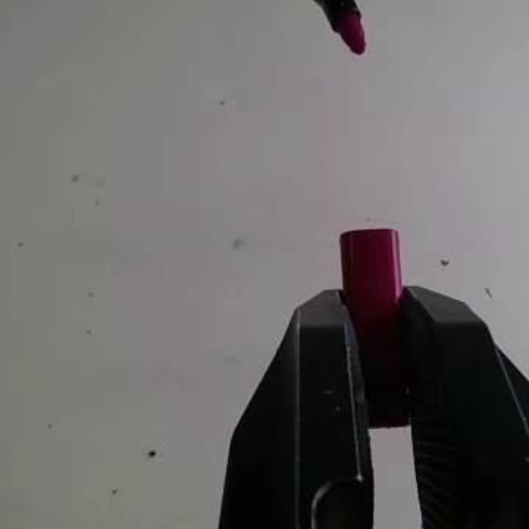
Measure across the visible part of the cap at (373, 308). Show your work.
Real size ≈ 3.2 cm
Edges: (369, 230), (381, 427)
Apparent size = √((381 - 369)² + (427 - 230)²) = 197 px
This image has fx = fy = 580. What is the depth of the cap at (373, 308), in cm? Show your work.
Distance = focal length · real size / apparent size = 580 · 3.2 / 197 = 9.4 cm
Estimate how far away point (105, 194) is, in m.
0.19
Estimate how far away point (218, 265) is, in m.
0.20
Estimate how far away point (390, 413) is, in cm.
8.8
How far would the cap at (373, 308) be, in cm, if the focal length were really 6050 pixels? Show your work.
Distance = focal length · real size / apparent size = 6050 · 3.2 / 197 = 98.3 cm
